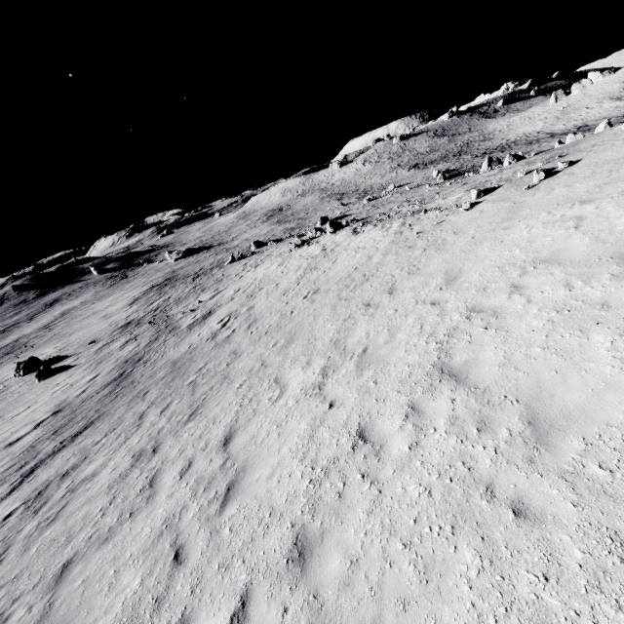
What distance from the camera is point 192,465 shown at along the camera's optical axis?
7.99 meters

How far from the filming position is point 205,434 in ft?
29.3

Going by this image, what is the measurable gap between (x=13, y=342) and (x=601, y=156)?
6110 cm

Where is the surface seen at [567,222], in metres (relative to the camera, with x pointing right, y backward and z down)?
(7.07, -8.62, -2.46)

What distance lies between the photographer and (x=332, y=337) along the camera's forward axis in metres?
10.3

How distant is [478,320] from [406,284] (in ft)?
12.8

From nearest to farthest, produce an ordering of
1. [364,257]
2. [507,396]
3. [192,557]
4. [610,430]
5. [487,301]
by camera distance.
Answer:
1. [610,430]
2. [507,396]
3. [192,557]
4. [487,301]
5. [364,257]

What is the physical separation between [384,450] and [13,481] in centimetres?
1356

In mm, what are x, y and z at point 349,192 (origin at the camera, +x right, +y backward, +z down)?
(8715, -72438, -27730)

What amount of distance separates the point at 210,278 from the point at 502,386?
3583cm

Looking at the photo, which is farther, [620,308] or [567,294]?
[567,294]

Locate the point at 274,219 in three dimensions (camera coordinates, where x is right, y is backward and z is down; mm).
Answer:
(-9144, -76000, -22444)

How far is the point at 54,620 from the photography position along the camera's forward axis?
584 cm

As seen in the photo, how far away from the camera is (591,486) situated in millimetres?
3758

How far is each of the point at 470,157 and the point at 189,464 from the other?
6880 cm

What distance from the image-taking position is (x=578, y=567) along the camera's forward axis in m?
3.26

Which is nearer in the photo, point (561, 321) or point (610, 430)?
point (610, 430)

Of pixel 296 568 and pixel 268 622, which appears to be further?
pixel 296 568

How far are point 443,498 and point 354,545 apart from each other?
1469 mm

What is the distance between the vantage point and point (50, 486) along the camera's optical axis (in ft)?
32.7

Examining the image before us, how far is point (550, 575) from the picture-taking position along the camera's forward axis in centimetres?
332

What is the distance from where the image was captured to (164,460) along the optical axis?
8.72 m

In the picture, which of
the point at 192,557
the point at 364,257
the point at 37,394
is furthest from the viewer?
the point at 37,394
